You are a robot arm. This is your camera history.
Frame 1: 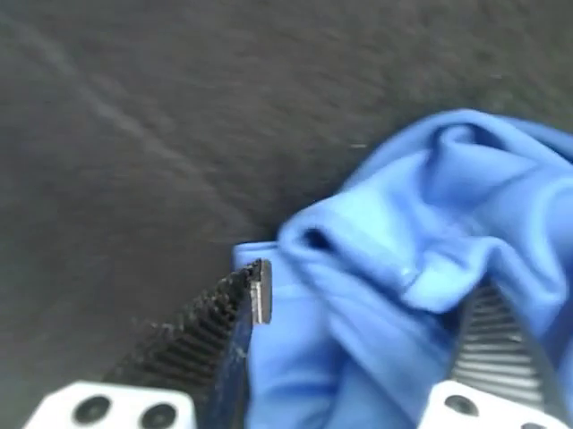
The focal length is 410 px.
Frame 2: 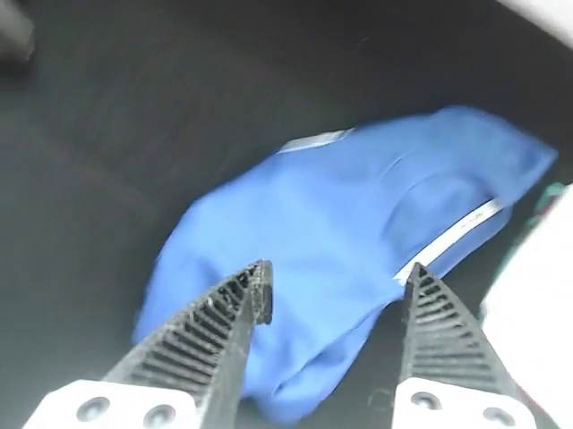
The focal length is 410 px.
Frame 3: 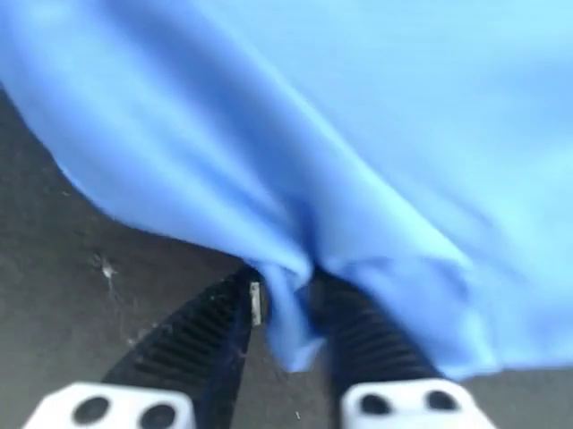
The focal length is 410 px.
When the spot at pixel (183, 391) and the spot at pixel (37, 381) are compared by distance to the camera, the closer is the spot at pixel (183, 391).
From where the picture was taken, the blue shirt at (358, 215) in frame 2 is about 30.2 cm away.
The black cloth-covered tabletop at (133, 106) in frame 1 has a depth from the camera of 14.4 cm.
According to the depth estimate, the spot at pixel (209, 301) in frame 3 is 11.0 cm from the camera.
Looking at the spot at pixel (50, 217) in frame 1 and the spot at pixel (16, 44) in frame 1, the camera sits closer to the spot at pixel (16, 44) in frame 1.
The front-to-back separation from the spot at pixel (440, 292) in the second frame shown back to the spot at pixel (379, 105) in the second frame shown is 23.1 cm.
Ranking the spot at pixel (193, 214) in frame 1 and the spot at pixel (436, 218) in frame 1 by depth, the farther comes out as the spot at pixel (193, 214) in frame 1.
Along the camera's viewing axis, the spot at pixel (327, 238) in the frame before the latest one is 29.2 cm out.
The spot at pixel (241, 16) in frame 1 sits 13.1 cm from the camera.
